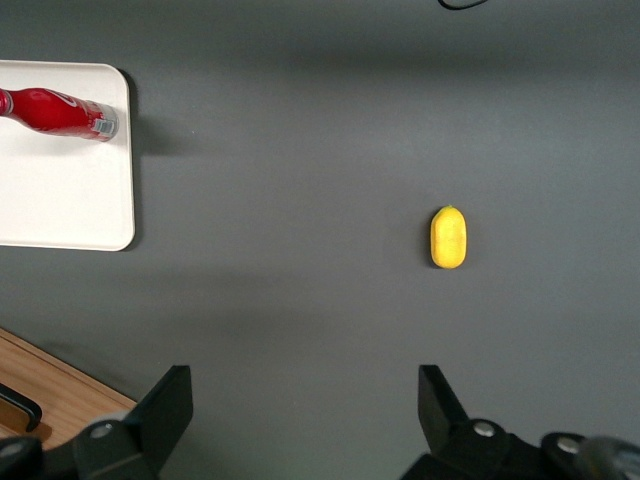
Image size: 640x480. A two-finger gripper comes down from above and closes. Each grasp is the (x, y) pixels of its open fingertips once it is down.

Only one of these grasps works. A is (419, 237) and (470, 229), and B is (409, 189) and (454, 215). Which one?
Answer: A

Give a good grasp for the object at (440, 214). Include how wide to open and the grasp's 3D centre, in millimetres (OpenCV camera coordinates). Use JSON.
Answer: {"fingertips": [[422, 236], [467, 235]], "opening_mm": 63, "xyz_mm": [169, -6, 542]}

